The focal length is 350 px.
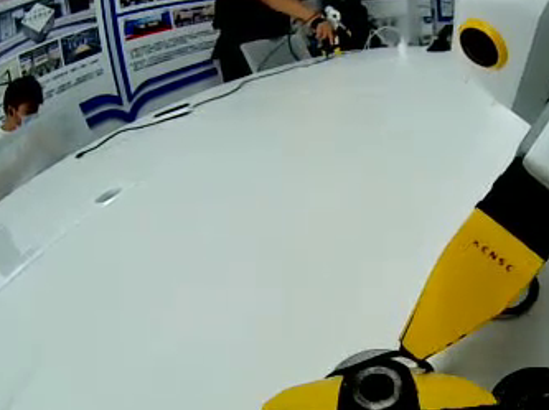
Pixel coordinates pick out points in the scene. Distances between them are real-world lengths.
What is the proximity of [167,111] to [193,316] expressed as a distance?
2.684ft

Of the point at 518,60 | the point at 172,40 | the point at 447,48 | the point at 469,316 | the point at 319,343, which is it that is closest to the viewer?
the point at 469,316

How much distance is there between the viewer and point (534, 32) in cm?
9.7

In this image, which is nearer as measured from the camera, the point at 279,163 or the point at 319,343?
the point at 319,343

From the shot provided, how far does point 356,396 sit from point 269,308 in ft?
0.311

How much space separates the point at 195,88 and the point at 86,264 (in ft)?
8.315

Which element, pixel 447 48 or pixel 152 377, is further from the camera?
pixel 447 48

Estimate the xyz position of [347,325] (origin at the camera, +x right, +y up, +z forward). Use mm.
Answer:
(35, -62, 170)

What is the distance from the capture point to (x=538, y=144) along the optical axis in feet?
0.246

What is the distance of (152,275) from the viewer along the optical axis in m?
0.257

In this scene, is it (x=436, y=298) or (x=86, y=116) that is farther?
(x=86, y=116)

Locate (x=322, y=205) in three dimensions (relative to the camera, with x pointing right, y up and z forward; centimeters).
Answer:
(3.9, 0.0, 28.6)

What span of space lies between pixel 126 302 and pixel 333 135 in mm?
318

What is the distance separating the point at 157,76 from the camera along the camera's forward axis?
2.315m

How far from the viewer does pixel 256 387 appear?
0.494ft

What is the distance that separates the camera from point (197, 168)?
1.480 feet

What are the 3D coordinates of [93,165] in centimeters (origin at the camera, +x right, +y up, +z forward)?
(-39.2, 8.4, 66.9)

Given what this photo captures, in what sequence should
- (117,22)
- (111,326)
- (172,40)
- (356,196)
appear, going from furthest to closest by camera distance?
(172,40), (117,22), (356,196), (111,326)

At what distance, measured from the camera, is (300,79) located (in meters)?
0.950

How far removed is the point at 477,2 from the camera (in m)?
0.116

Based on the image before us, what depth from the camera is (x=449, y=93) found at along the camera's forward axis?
540mm

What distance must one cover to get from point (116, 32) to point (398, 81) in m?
2.053

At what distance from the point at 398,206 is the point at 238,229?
0.425 feet
